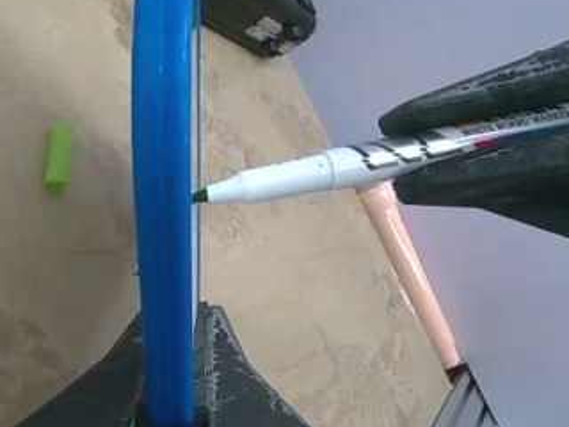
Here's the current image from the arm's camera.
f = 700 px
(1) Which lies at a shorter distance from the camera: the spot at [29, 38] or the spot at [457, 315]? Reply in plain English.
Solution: Between the spot at [457, 315] and the spot at [29, 38], the nearer to the camera turns out to be the spot at [29, 38].
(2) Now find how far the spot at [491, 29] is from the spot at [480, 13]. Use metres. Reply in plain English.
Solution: Between the spot at [480, 13] and the spot at [491, 29], the distance is 0.019 metres.
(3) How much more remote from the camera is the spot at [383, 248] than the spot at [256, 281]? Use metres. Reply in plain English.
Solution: Seen from the camera, the spot at [383, 248] lies further off than the spot at [256, 281] by about 0.250 metres.
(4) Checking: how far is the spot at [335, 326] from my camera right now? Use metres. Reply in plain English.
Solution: Looking through the camera, the spot at [335, 326] is about 0.555 metres away.
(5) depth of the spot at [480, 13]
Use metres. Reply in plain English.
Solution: The range from the camera to the spot at [480, 13] is 0.702 metres.
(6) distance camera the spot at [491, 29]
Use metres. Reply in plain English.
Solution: The image puts the spot at [491, 29] at a depth of 0.700 metres.
